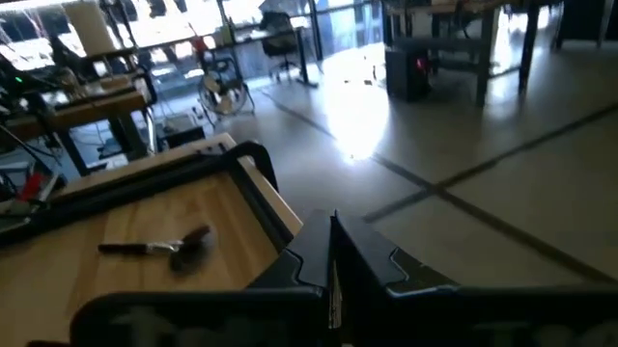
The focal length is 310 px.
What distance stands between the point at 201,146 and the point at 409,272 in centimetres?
58.1

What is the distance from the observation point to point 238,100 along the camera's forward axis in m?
3.750

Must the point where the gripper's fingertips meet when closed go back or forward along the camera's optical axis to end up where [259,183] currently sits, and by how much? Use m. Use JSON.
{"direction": "forward", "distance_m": 0.330}

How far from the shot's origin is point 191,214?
0.423 m

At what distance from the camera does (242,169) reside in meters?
0.488

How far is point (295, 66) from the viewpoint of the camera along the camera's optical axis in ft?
15.499

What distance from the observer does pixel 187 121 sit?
215.3 cm

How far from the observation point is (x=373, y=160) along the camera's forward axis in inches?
87.80

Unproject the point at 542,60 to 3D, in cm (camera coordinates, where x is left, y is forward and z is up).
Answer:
(-275.5, 363.6, 130.0)

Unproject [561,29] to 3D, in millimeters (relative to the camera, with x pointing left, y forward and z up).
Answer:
(-3098, 3780, 1727)

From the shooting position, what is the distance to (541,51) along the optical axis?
12.974 ft

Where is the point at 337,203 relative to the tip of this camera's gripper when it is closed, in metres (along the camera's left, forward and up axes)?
(-0.167, 1.732, -0.173)

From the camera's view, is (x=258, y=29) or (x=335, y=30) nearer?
(x=258, y=29)

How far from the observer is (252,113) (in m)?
3.690

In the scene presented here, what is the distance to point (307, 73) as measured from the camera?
4.731m

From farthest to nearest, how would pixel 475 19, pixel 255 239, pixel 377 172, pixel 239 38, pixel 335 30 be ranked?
pixel 335 30
pixel 239 38
pixel 475 19
pixel 377 172
pixel 255 239

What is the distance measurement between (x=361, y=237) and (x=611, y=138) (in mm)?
2691

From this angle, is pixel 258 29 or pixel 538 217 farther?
pixel 258 29

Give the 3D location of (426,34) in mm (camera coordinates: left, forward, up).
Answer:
(-1260, 3296, 1449)

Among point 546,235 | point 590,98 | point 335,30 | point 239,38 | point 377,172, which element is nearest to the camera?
point 546,235

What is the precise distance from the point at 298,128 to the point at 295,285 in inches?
117.47

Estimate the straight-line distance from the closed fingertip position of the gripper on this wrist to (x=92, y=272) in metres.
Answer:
0.361

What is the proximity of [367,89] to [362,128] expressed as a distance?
1.209 m

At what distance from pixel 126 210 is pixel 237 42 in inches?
144.21

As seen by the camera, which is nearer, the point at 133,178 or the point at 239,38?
the point at 133,178

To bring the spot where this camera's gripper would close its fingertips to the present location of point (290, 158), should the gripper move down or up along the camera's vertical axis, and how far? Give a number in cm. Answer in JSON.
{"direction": "up", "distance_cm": 11.8}

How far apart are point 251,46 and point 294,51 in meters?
0.620
